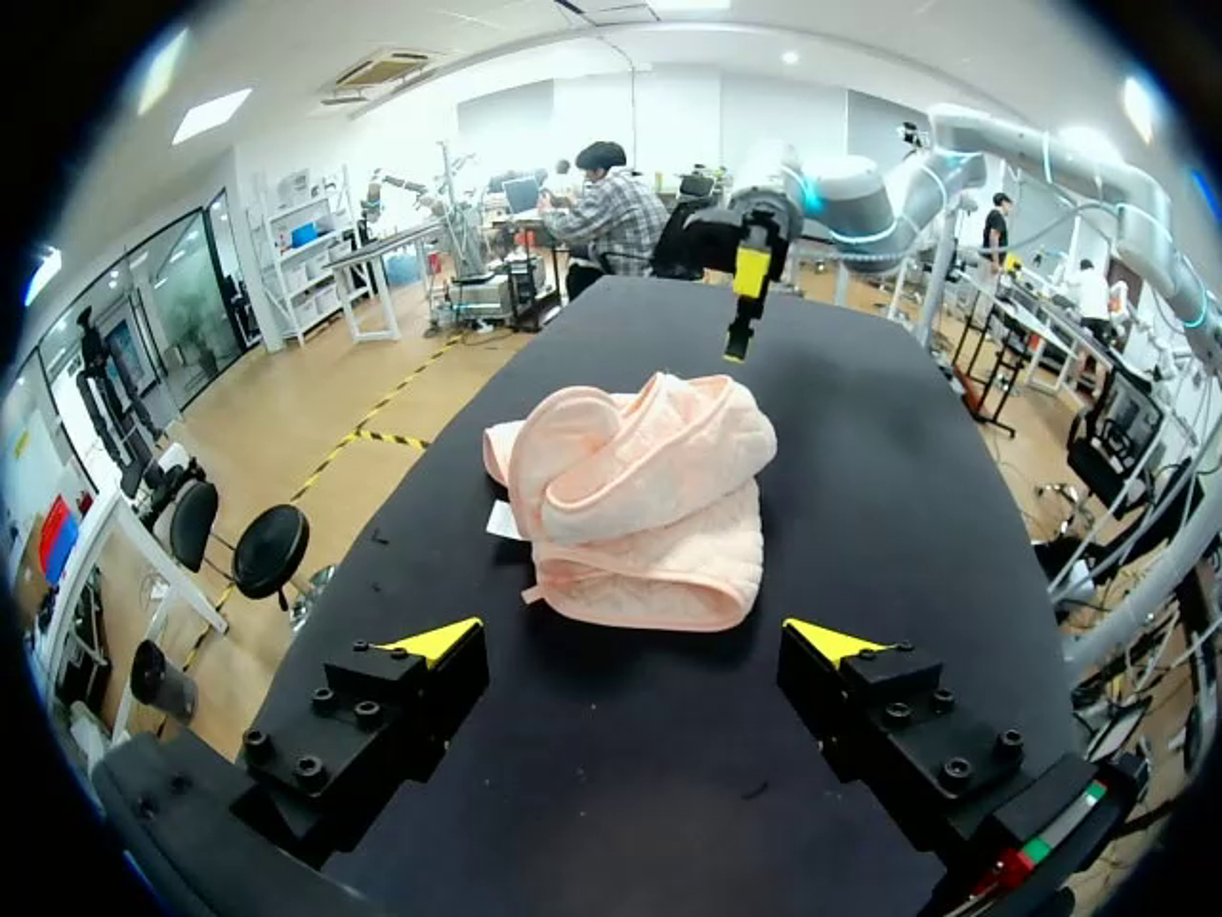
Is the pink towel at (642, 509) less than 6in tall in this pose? Yes
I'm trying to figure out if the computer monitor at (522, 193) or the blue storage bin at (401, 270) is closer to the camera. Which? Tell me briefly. Looks like the computer monitor.
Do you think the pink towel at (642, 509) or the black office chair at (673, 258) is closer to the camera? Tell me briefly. The pink towel.
